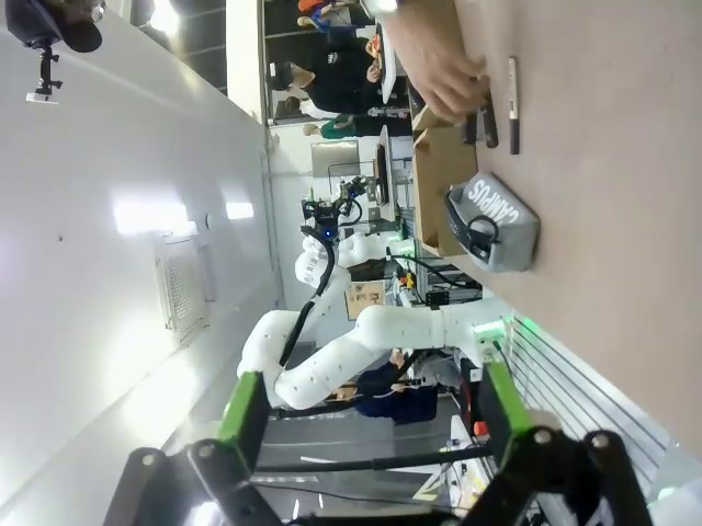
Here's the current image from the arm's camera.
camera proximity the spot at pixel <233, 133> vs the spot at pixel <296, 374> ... The spot at pixel <296, 374>.
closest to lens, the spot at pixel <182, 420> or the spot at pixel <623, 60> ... The spot at pixel <623, 60>.
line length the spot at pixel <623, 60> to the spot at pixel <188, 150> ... 3.48 meters.
